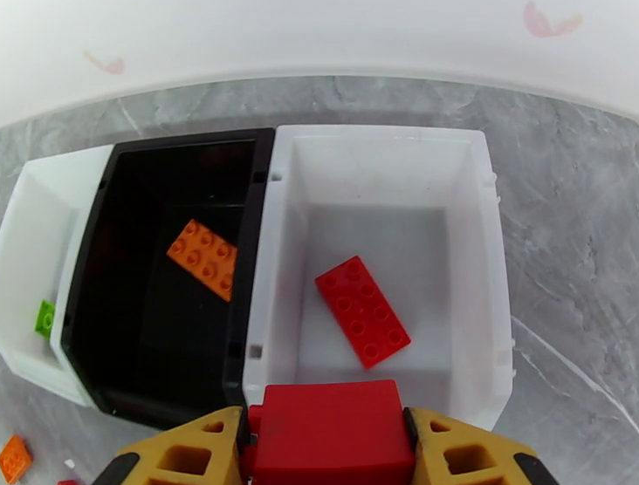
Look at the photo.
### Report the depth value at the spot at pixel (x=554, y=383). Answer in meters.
0.20

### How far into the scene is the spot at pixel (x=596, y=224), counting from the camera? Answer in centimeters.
24

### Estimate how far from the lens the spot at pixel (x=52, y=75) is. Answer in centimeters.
35

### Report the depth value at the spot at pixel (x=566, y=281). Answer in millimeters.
223

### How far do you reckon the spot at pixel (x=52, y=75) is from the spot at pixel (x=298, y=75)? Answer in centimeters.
35

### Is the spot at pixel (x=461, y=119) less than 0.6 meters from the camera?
yes

